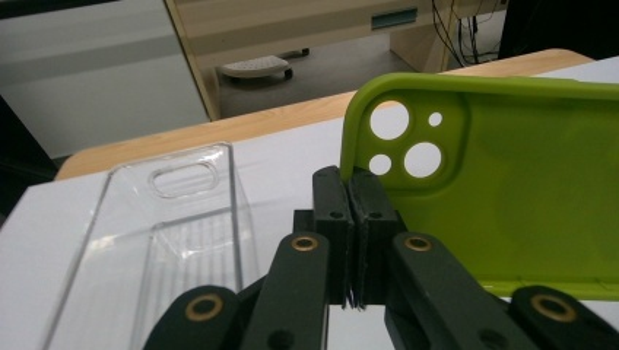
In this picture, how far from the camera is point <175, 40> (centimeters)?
122.5cm.

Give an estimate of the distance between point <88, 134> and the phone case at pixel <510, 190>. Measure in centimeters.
165.4cm.

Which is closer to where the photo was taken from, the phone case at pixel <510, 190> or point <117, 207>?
The phone case at pixel <510, 190>.

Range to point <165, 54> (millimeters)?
1244mm.

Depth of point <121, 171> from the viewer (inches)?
9.9in.

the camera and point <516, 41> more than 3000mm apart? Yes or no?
No.

